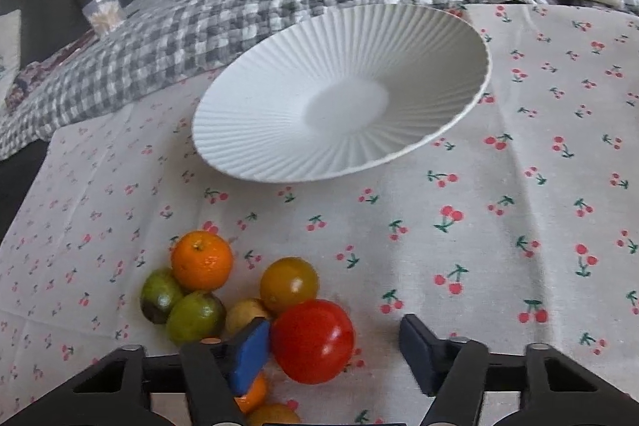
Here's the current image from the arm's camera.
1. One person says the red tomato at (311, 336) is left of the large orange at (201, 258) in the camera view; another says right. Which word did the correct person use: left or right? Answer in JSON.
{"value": "right"}
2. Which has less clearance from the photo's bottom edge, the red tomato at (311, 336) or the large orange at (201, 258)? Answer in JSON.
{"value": "the red tomato"}
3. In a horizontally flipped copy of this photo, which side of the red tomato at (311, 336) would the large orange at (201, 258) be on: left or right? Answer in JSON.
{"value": "right"}
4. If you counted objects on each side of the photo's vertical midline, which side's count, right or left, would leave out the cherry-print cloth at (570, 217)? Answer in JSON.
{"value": "left"}
